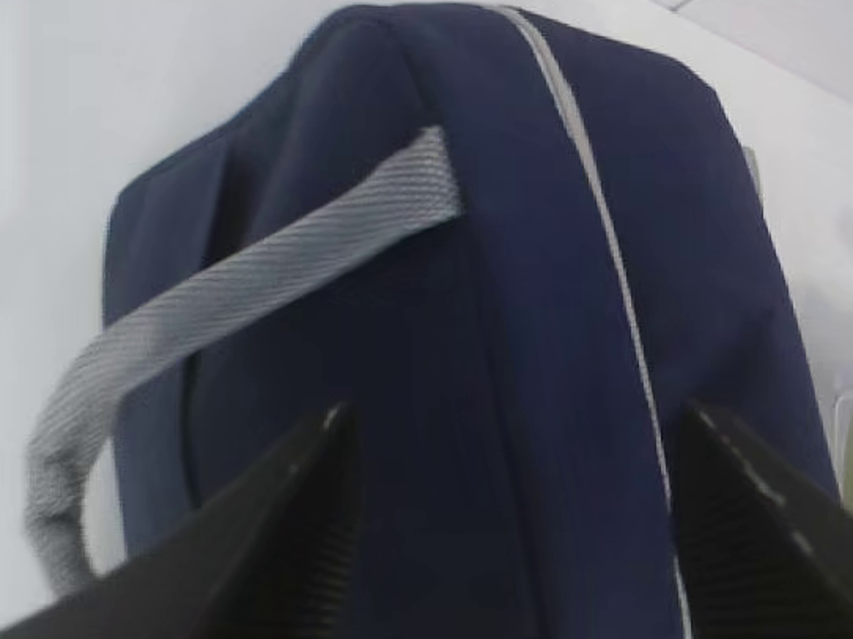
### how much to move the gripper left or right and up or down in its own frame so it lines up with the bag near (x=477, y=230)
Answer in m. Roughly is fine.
0.01 left, 0.03 up

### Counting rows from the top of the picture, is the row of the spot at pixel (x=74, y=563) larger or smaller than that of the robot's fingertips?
larger

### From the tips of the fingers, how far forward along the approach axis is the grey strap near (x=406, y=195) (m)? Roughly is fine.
0.05

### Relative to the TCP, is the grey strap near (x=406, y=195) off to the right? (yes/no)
no

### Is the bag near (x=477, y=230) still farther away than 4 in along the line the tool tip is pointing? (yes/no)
no

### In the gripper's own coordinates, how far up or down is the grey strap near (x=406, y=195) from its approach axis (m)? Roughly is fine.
0.03 up

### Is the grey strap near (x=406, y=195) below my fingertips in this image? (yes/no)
no

